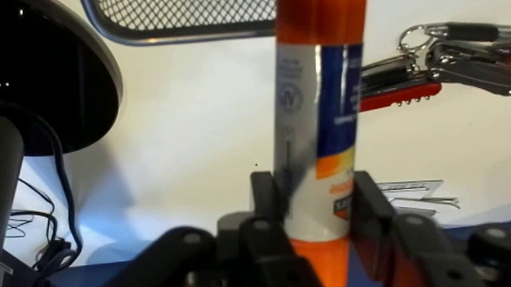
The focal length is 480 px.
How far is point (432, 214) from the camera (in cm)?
65.0
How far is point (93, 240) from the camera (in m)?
0.673
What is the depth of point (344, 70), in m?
0.134
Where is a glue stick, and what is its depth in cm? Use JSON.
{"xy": [320, 11], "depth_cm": 12.8}
